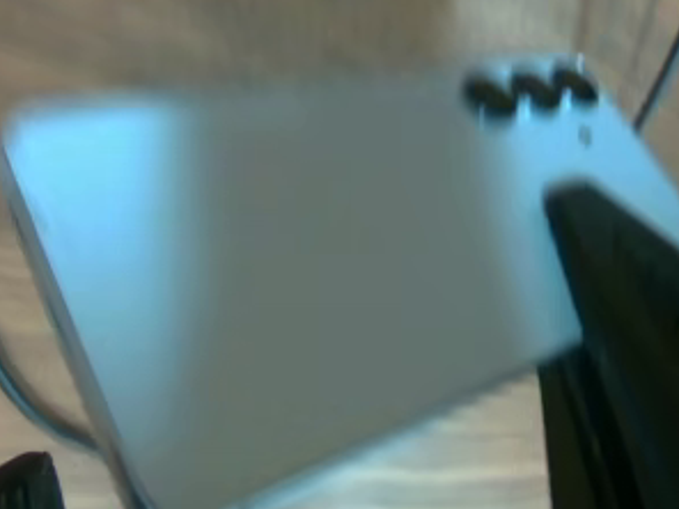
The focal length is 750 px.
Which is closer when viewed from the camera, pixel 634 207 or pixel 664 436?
pixel 664 436

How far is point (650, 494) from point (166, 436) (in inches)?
3.14

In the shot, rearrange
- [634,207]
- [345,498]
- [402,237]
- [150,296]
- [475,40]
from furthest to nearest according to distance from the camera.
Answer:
[345,498] > [475,40] > [634,207] > [402,237] > [150,296]

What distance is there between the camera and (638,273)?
149 mm

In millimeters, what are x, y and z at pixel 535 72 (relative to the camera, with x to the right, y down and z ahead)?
(49, -45, 180)

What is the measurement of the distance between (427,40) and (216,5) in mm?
63

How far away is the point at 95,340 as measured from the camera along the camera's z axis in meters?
0.105

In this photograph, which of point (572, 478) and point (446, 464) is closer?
point (572, 478)

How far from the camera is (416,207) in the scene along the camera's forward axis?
14.0 cm

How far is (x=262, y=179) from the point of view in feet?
0.421

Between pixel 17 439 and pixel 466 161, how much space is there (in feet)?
0.526

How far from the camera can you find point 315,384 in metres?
0.114

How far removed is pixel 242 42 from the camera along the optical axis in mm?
183

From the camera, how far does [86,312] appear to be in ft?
0.348

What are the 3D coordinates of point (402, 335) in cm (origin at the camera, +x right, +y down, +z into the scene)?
(1.1, 1.4, 12.5)

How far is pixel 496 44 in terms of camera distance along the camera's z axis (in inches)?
8.65

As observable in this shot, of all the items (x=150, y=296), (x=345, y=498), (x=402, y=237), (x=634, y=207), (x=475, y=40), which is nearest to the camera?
(x=150, y=296)

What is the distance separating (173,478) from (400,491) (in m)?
0.280

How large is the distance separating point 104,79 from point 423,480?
0.262 meters

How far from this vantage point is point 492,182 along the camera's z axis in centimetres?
15.2

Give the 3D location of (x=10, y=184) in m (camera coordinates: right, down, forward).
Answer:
(-0.048, -0.011, 0.114)

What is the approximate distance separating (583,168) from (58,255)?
11.5 cm
